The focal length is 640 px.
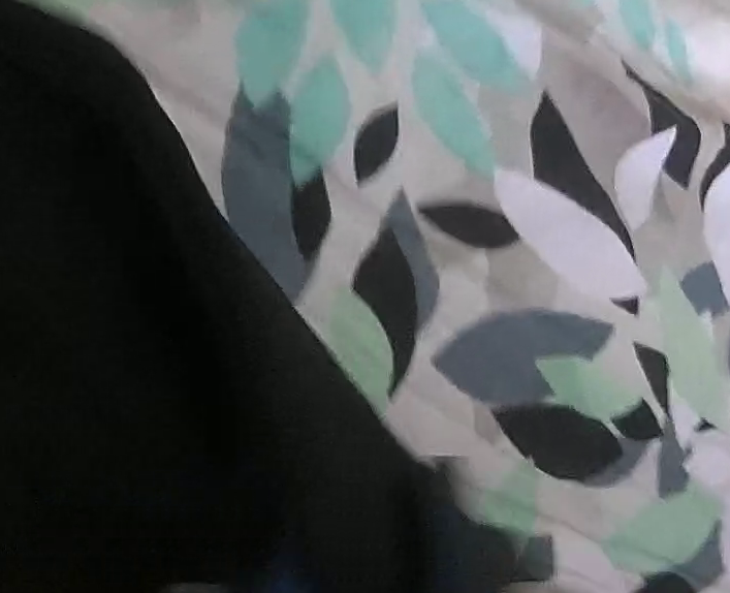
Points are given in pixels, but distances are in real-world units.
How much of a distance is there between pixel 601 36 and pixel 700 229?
51 mm

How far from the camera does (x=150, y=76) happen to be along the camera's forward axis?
0.09 m

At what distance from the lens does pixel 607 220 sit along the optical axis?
12.3 centimetres

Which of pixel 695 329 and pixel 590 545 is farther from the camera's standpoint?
pixel 695 329

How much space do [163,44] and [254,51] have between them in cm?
1.5

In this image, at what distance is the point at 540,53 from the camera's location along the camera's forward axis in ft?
0.40

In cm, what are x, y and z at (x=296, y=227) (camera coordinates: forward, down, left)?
(9.7, -1.1, 1.0)

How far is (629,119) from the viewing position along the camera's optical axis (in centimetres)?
13.0

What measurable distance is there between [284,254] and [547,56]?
72mm

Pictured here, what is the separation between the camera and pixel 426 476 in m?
0.10

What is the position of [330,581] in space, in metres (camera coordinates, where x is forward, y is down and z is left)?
(0.086, 0.042, 0.005)

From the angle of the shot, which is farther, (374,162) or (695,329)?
(695,329)

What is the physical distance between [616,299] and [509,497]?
0.151 feet

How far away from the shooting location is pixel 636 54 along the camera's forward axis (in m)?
0.14

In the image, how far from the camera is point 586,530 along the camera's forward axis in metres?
0.11

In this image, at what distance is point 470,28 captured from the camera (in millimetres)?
115

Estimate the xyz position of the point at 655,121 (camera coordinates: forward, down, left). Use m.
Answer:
(0.134, -0.041, -0.068)

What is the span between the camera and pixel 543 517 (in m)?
0.11

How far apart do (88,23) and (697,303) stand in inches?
5.35
